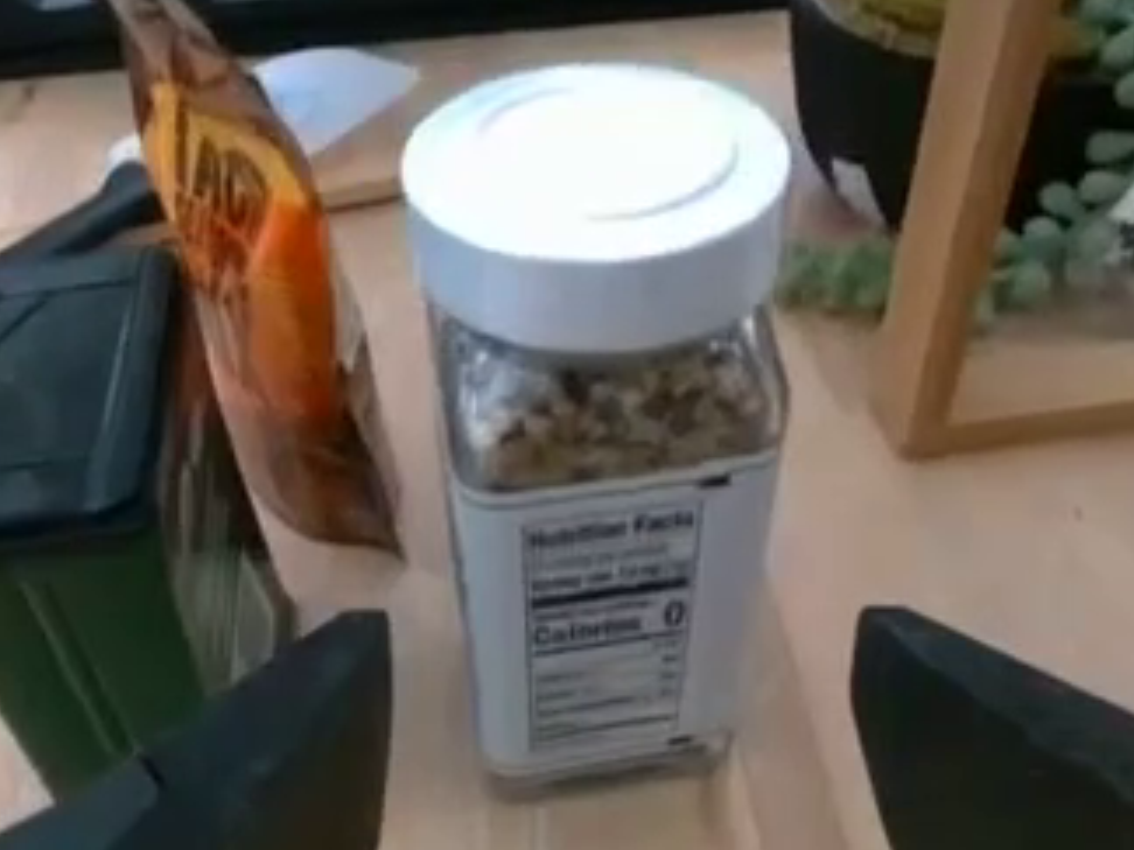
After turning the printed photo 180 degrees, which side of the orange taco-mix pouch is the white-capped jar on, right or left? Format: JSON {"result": "left"}
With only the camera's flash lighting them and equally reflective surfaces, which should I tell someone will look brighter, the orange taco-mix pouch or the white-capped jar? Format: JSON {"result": "the white-capped jar"}
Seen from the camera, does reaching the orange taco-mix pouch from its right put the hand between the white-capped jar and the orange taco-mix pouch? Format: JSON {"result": "yes"}
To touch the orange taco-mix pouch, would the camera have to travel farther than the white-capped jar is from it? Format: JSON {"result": "yes"}
